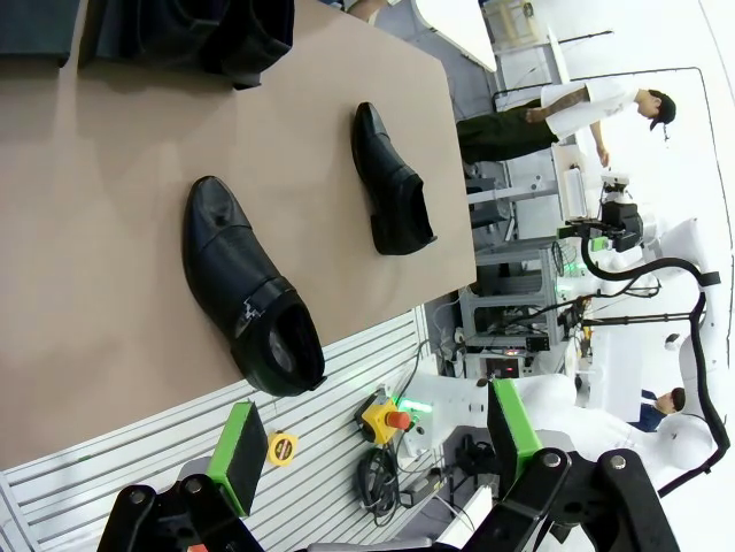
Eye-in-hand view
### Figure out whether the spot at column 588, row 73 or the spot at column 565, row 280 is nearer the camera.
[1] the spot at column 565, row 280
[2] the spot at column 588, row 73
1

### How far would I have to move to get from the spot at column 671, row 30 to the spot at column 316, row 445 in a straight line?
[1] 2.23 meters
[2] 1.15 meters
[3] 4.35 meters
3

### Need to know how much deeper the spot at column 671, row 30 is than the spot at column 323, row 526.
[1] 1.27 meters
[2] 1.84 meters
2

